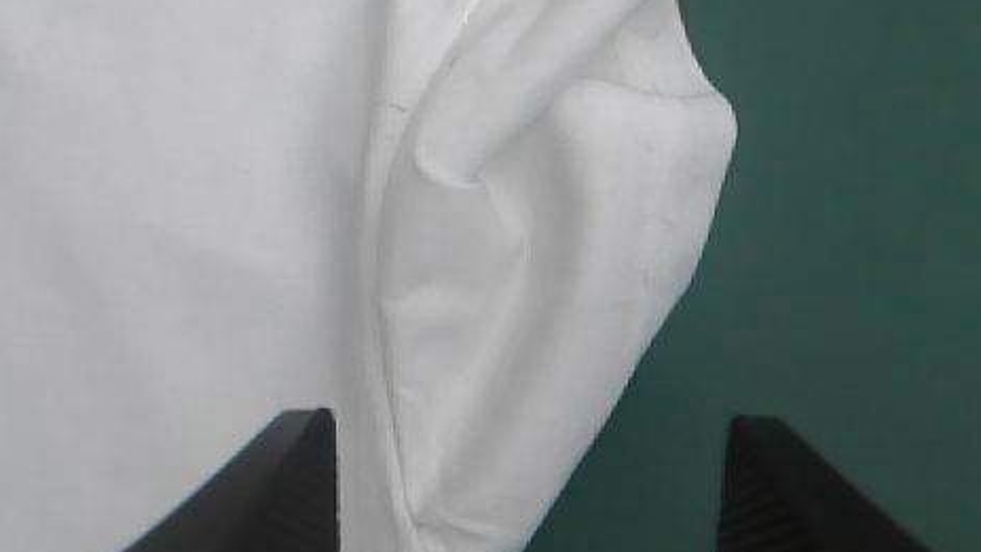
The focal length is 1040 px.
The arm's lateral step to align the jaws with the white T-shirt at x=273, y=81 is 7.1 cm to the left.
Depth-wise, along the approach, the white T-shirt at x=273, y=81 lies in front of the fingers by 18.7 cm.
